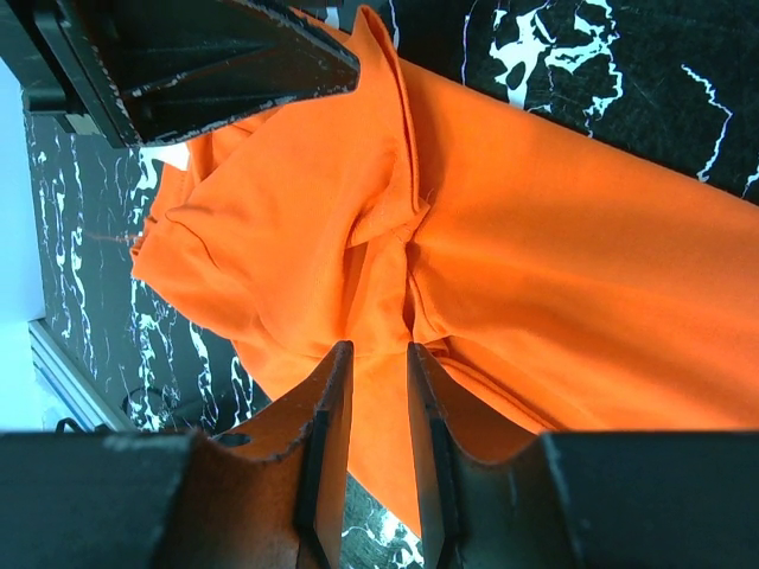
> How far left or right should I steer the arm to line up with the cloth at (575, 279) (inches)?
2.8 inches to the right.
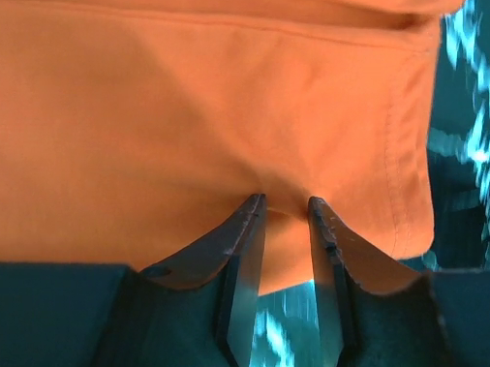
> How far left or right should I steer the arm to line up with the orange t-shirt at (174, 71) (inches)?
1.5 inches to the left.
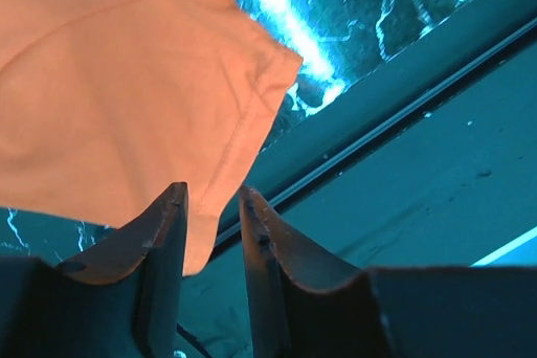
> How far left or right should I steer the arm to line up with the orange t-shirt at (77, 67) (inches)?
3.0 inches to the left.
